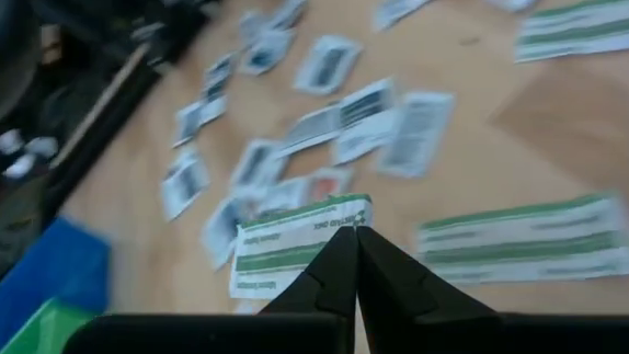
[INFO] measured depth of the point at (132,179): 45 centimeters.
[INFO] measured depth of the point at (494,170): 18 centimeters.
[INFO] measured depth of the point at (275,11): 39 centimeters.
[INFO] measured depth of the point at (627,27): 16 centimeters.
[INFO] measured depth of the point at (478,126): 19 centimeters.
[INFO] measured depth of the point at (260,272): 15 centimeters.
